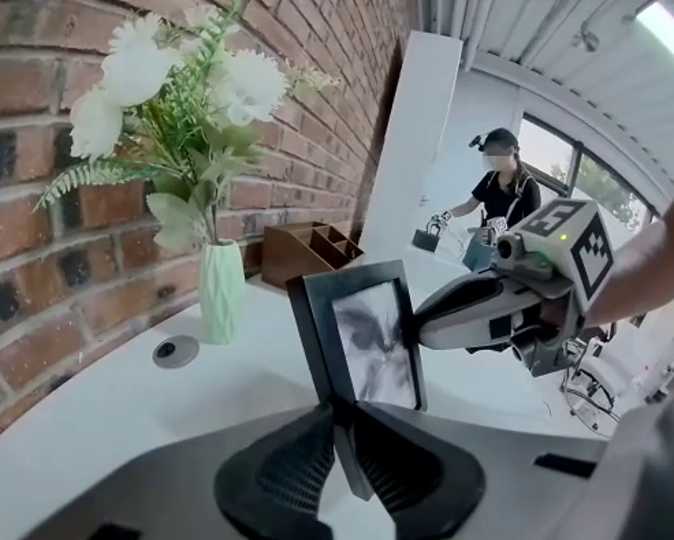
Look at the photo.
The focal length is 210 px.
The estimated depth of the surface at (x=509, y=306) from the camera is 12.8 centimetres.
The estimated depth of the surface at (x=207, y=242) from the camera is 19.3 centimetres.
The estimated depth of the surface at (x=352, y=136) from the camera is 71.9 centimetres.
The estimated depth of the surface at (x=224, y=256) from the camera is 19.9 centimetres.
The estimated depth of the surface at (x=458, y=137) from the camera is 162.7 centimetres.
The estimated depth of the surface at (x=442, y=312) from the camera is 17.3 centimetres.
